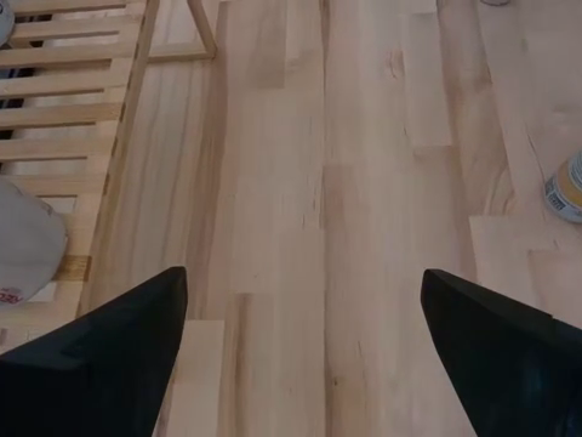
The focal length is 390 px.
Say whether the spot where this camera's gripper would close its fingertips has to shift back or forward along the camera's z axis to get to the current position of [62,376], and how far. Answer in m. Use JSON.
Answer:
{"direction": "back", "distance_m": 0.059}

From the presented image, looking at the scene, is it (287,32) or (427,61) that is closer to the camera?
(427,61)

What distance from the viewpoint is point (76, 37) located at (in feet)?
0.949

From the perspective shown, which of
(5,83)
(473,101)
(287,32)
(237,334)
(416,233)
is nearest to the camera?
(5,83)

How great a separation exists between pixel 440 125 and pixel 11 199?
392mm

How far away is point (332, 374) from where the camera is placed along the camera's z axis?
340 millimetres

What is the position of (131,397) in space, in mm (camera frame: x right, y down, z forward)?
(-30, 33, 71)

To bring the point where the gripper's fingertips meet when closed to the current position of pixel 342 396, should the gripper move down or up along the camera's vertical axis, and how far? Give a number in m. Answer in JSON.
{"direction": "down", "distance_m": 0.131}

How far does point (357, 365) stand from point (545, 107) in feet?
1.102

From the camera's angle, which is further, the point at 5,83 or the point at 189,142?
the point at 189,142

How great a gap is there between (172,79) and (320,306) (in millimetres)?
329

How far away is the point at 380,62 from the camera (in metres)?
0.464

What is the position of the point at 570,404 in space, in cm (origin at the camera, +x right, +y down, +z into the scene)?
(4.4, 3.0, 6.3)

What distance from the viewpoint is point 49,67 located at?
0.934ft

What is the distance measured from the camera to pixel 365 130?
43.1 centimetres

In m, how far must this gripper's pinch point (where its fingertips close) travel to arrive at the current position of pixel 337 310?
0.262

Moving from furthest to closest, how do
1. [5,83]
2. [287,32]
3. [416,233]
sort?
1. [287,32]
2. [416,233]
3. [5,83]

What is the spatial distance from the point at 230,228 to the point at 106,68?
0.184 metres

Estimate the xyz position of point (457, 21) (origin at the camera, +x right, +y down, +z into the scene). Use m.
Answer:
(0.201, -0.238, 0.479)

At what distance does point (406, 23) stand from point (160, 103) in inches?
12.42

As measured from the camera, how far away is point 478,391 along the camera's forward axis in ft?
0.279

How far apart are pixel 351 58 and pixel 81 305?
397 mm

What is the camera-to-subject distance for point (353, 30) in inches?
19.13

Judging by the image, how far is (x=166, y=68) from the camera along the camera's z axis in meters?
0.490

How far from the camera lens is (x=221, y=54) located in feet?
1.610

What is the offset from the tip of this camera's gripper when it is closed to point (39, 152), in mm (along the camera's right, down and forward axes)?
(-170, -63, 138)

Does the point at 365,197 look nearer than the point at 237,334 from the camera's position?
No
